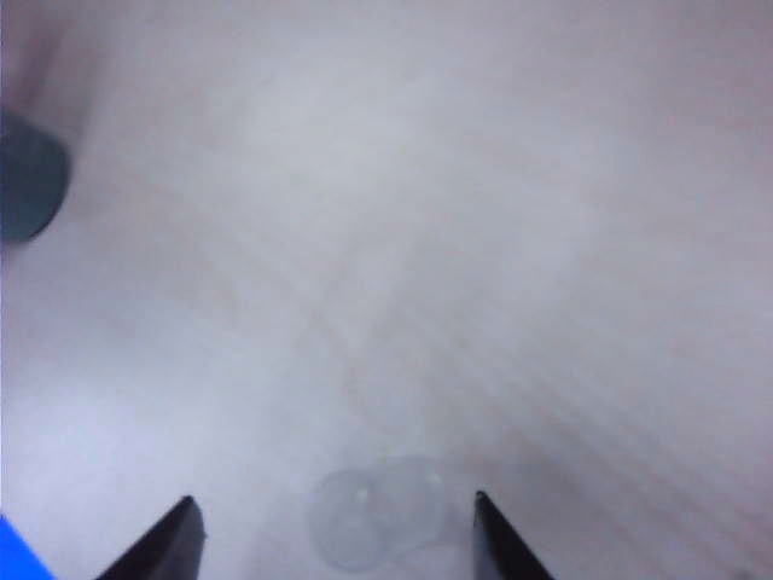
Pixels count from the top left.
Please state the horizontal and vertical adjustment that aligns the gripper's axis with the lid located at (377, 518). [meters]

right by 0.00, down by 0.04

